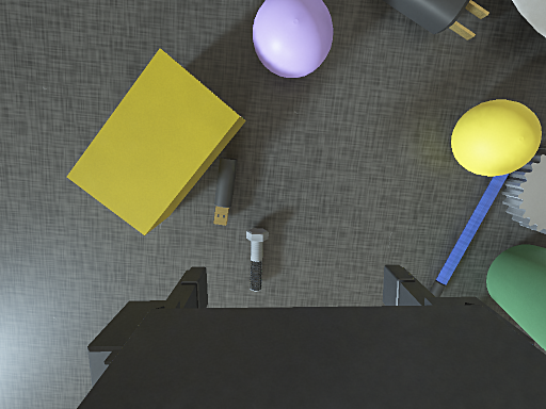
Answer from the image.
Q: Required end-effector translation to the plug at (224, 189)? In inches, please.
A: Left 1.6 inches; up 1.6 inches; forward 2.0 inches.
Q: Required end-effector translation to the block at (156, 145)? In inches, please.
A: Left 2.7 inches; up 2.6 inches; forward 0.7 inches.
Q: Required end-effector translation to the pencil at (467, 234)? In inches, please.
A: Right 4.6 inches; up 0.3 inches; forward 2.3 inches.
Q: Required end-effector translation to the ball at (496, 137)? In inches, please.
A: Right 4.1 inches; up 2.7 inches; forward 1.0 inches.
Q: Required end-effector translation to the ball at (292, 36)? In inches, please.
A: Left 0.0 inches; up 4.6 inches; forward 0.8 inches.
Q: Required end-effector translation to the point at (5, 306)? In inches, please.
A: Left 7.7 inches; down 1.7 inches; forward 2.5 inches.
